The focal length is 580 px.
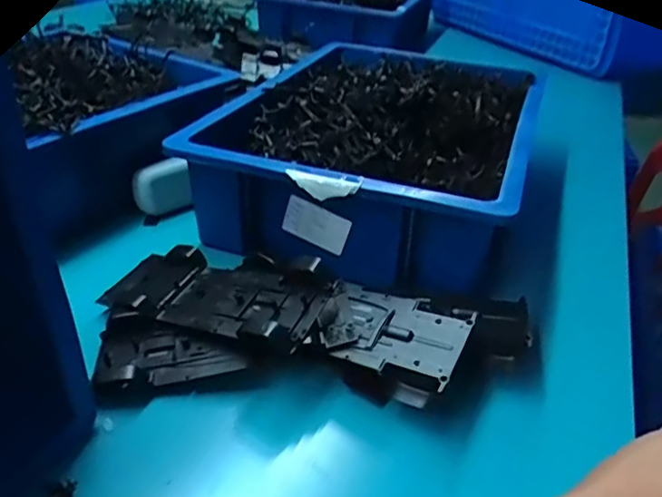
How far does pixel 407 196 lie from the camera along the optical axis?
17.98 inches

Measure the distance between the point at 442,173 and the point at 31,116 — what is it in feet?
1.369

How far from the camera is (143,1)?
127.8 cm

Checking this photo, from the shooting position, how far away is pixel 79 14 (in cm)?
125.3

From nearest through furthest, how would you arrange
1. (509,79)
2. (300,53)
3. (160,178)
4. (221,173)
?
(221,173) → (160,178) → (509,79) → (300,53)

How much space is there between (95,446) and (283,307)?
0.155 metres

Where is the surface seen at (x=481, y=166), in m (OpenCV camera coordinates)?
(0.170, -0.093, 0.652)

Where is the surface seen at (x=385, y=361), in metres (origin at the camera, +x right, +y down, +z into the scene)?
(0.038, 0.077, 0.395)

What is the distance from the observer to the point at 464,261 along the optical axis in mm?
515

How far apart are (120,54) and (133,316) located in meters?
0.376

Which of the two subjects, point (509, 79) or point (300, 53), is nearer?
point (509, 79)

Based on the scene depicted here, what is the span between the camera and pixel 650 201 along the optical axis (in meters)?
1.952

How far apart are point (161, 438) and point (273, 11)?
3.137ft

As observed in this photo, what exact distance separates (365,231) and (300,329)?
124mm

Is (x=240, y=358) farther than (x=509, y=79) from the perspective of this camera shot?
No

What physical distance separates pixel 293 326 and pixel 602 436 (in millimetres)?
335

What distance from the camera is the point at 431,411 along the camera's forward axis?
414 mm

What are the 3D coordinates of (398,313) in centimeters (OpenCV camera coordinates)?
(5.0, 4.8, 42.8)

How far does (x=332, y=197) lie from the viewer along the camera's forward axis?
47.5 centimetres

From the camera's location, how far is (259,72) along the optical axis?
3.071ft

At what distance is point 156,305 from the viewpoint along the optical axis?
1.525 ft

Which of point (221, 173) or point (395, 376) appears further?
point (221, 173)

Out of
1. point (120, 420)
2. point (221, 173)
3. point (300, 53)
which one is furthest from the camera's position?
point (300, 53)
